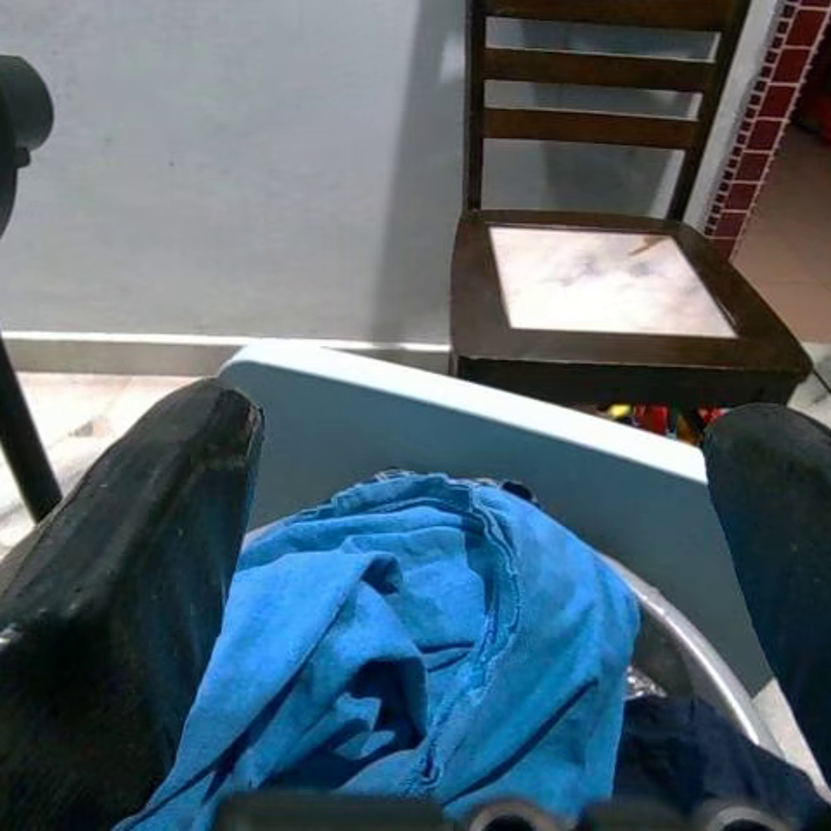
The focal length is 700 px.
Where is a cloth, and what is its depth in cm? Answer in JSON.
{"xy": [686, 757], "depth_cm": 28.9}
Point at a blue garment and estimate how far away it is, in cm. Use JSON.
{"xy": [350, 665], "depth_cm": 21.3}
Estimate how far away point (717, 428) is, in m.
0.102
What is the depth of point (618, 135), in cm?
101.8
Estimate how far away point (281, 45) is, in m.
1.004
